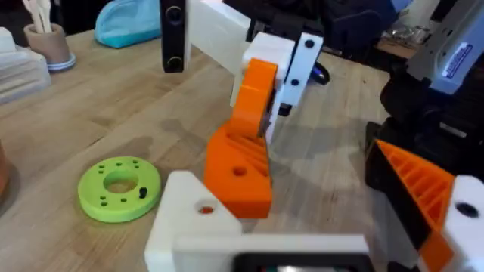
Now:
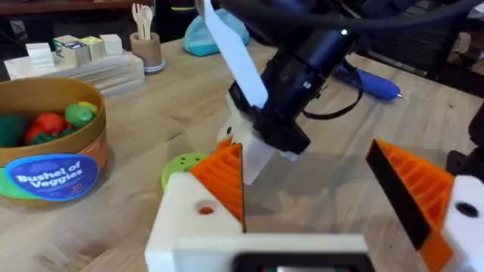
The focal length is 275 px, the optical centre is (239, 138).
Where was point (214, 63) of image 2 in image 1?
[134, 55]
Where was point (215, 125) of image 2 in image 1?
[143, 123]
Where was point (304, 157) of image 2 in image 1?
hidden
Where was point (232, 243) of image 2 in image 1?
on the gripper
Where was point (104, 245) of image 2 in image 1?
out of view
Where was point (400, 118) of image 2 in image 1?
[324, 96]
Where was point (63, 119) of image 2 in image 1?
out of view
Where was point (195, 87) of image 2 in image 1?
[115, 83]
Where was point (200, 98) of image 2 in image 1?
[122, 95]
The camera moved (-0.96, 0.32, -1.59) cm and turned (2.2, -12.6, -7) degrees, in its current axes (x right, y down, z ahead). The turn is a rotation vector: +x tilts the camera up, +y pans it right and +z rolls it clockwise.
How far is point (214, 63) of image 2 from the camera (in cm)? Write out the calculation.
Same point in image 1: (134, 55)
Lens distortion: small
Without the rotation = (134, 55) rotated by (-2.2, 12.6, 7) degrees = (209, 63)
Disparity in x = 209 - 214 = -5 px, too small to triangulate
Estimated depth ≈ 68.4 cm
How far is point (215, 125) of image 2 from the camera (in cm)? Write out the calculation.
Same point in image 1: (143, 123)
Lens distortion: small
Without the rotation = (143, 123) rotated by (-2.2, 12.6, 7) degrees = (209, 127)
Disparity in x = 209 - 215 = -6 px, too small to triangulate
Estimated depth ≈ 47.7 cm
